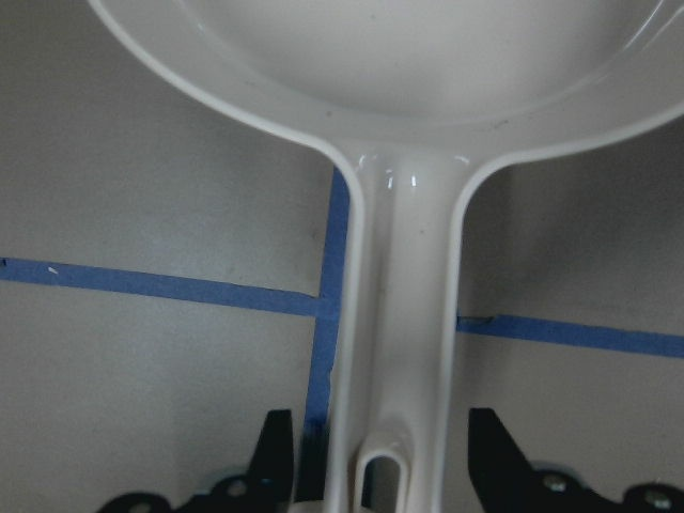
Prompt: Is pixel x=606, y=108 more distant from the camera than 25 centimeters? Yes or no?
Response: no

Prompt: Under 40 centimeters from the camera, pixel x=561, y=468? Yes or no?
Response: yes

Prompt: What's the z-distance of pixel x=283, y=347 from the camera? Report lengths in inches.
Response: about 8 inches

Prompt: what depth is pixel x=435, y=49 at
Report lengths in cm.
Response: about 18 centimeters

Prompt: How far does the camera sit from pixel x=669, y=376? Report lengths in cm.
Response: about 21 centimeters

